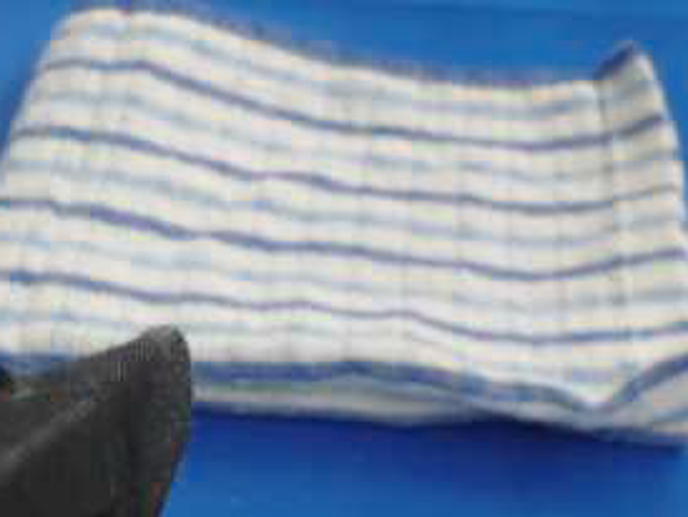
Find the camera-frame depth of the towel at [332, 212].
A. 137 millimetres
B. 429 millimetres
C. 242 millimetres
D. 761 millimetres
B. 429 millimetres
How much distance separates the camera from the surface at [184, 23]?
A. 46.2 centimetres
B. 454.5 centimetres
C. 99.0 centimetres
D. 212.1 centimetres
A. 46.2 centimetres
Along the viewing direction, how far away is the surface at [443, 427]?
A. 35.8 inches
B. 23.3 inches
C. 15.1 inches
C. 15.1 inches
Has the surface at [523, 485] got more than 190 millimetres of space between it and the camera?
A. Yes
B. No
A. Yes
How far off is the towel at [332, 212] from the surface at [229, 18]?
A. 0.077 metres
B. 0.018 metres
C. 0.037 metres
A. 0.077 metres
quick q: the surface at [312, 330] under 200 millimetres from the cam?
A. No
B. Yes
A. No
